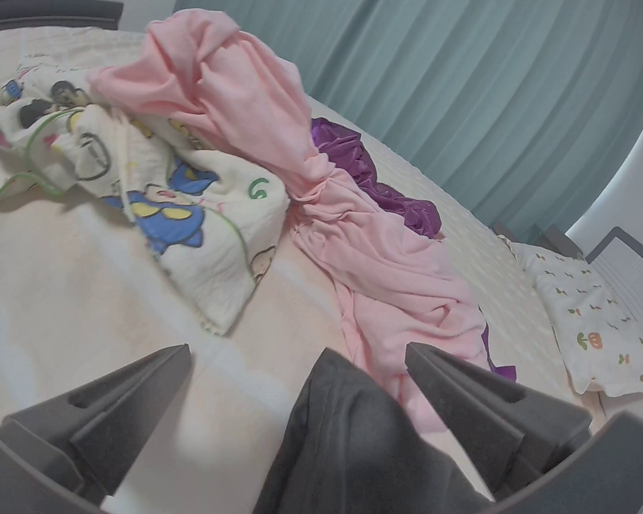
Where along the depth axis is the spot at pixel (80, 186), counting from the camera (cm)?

10.4 centimetres

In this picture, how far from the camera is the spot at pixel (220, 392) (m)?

0.093 metres

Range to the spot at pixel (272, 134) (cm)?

13.5 centimetres

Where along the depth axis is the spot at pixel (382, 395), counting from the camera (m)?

0.109 metres

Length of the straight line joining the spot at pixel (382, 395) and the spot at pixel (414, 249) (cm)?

9.9 centimetres

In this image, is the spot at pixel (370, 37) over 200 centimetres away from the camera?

no

